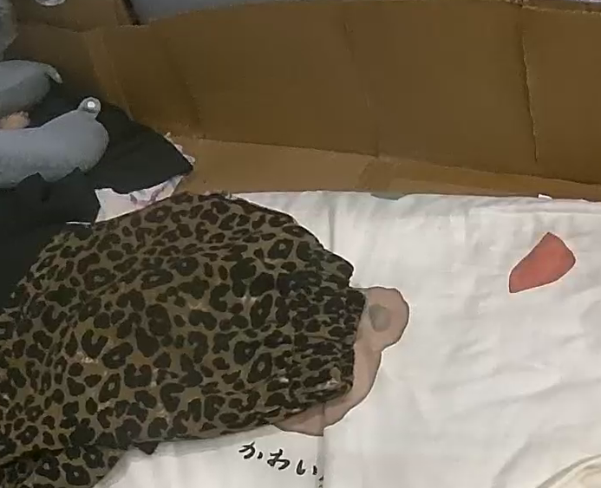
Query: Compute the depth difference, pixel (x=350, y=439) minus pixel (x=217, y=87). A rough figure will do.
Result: -38cm
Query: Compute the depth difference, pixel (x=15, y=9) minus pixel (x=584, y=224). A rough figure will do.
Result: 24cm
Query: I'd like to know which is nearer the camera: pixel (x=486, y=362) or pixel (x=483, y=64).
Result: pixel (x=486, y=362)
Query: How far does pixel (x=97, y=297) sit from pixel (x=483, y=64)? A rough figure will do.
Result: 47cm
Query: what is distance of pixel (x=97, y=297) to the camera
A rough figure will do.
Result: 64cm
